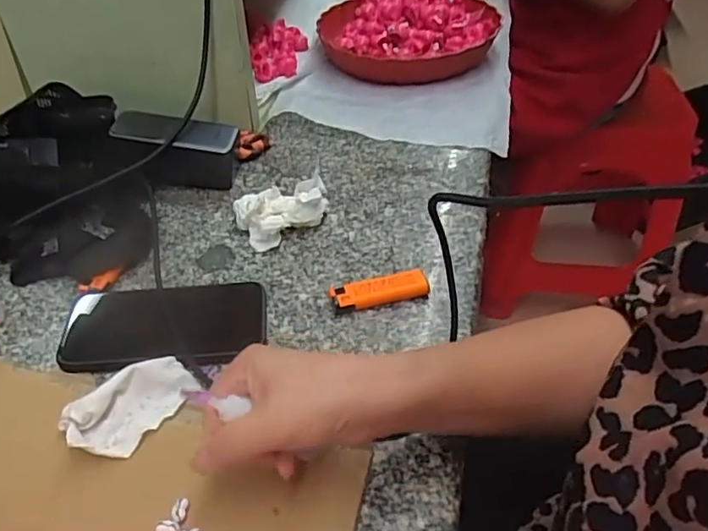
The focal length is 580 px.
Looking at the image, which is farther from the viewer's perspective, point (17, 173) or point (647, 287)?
point (17, 173)

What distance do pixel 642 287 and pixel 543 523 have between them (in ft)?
0.745

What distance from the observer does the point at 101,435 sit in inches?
14.96

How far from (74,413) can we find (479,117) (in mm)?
547

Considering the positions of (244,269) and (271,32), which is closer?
(244,269)

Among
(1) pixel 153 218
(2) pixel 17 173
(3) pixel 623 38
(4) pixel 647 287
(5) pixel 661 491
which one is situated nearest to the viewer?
(5) pixel 661 491

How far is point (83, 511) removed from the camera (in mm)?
345

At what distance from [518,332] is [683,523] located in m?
0.164

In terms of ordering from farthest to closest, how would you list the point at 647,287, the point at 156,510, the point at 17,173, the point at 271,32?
1. the point at 271,32
2. the point at 17,173
3. the point at 647,287
4. the point at 156,510

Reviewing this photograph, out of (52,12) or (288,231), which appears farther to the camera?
(52,12)

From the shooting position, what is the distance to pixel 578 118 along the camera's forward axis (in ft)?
3.664

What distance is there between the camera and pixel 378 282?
1.601 ft

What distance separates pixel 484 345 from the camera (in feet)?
1.196

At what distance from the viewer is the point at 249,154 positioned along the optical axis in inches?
25.75

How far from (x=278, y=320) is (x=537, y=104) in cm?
78.4

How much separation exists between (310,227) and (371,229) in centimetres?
5.8

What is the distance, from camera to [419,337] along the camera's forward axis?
0.465 m

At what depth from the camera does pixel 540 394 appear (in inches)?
13.81

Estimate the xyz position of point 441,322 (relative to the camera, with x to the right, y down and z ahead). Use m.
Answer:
(0.068, 0.046, 0.475)

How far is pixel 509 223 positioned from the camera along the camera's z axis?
1.266 meters

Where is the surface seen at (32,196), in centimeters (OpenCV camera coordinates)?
(-29.9, -6.4, 50.9)

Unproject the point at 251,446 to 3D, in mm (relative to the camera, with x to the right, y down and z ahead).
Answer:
(-56, 98, 309)

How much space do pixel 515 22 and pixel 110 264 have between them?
0.771 meters
